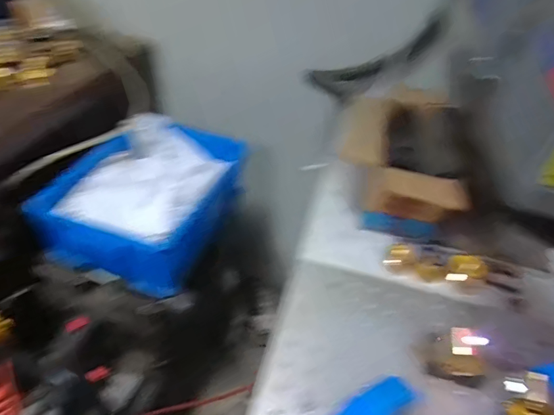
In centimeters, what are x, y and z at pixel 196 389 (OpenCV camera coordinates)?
(-21.5, 49.0, 112.2)

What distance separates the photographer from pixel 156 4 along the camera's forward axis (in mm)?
1156

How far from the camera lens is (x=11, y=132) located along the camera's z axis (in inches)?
28.39

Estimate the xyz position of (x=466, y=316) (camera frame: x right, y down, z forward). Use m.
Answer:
(0.221, 0.128, 0.487)

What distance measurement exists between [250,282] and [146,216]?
45.7cm

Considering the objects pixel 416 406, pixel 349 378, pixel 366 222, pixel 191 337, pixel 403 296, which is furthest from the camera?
pixel 191 337

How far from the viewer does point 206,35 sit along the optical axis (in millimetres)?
1150

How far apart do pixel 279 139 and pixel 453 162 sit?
0.629 meters

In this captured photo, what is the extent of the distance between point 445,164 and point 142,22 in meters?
0.971

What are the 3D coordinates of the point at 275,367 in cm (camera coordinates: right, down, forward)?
(-0.2, 16.4, 42.8)

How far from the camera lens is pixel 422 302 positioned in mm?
499

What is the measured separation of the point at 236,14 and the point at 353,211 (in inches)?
29.40

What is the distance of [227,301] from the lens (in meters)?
1.188

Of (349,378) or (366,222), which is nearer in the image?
(349,378)

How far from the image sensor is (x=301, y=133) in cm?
108.6

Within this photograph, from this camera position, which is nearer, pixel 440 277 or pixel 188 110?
pixel 440 277

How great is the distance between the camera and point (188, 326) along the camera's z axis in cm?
114.8

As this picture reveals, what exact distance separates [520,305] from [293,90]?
734mm

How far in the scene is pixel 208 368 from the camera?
3.761 feet

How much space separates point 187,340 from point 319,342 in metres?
0.782

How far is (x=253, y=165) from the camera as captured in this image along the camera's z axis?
1.183 metres

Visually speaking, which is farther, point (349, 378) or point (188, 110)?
point (188, 110)

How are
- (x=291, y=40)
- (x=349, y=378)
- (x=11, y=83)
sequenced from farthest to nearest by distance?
(x=291, y=40), (x=11, y=83), (x=349, y=378)
